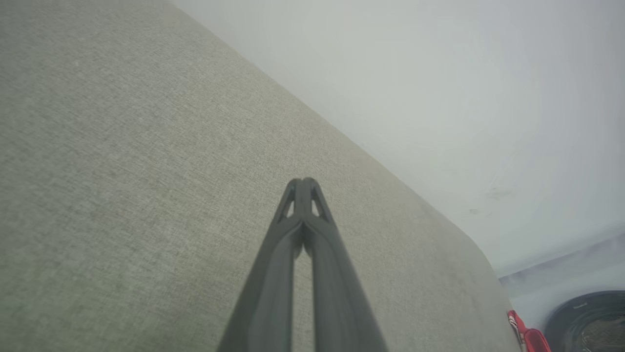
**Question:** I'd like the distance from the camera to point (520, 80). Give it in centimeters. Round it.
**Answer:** Roughly 56 centimeters.

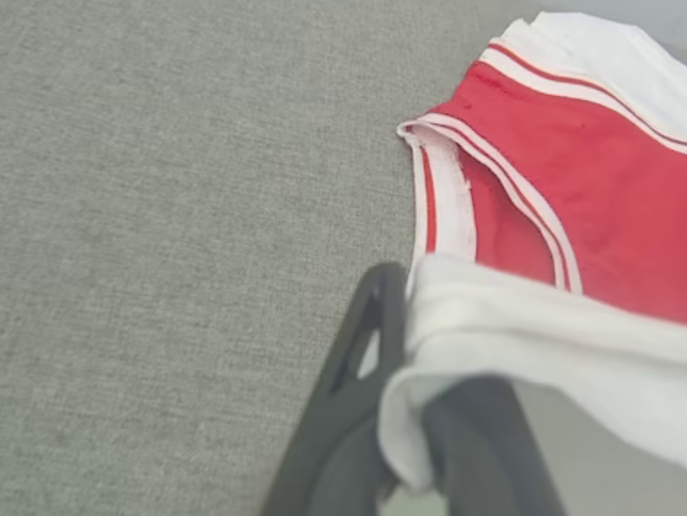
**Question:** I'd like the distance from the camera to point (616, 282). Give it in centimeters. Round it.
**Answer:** Roughly 27 centimeters.

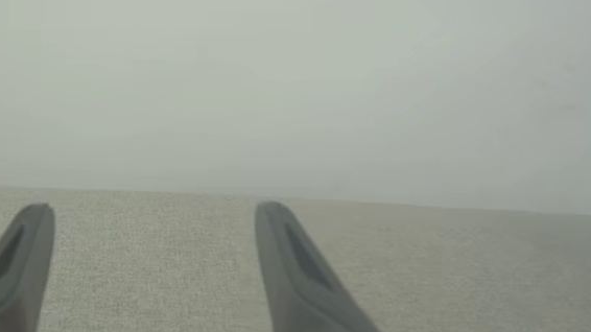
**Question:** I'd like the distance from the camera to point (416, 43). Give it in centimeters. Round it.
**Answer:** Roughly 65 centimeters.

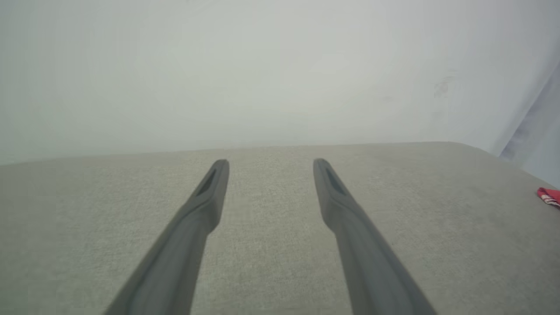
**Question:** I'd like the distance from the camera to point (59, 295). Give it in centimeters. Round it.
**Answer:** Roughly 16 centimeters.

